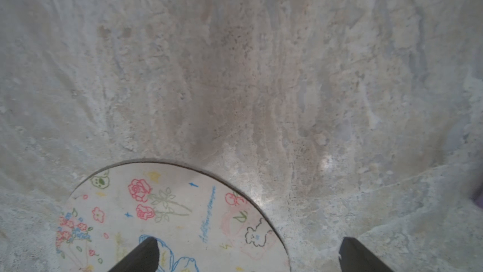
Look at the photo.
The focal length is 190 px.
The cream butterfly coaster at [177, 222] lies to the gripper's left.
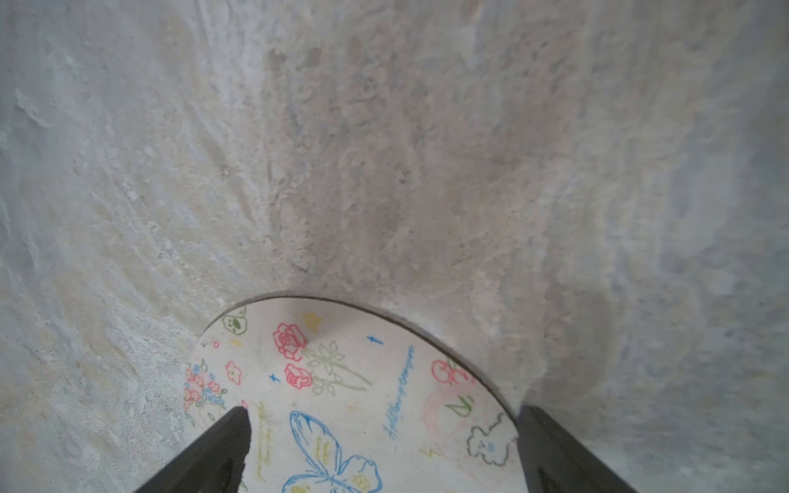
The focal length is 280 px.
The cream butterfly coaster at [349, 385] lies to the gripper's left.
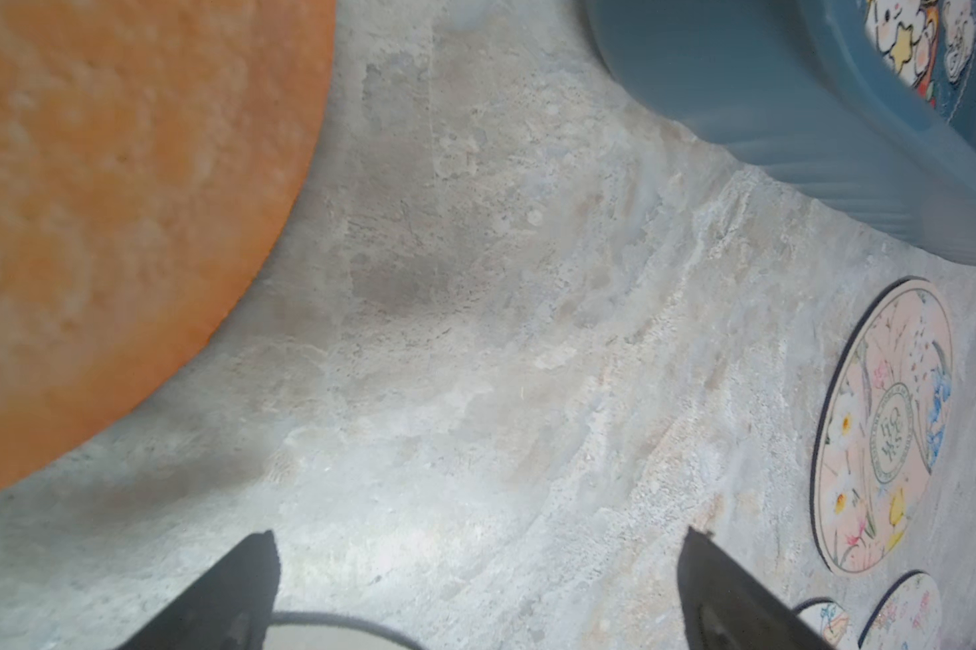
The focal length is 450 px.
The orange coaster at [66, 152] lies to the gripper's left.
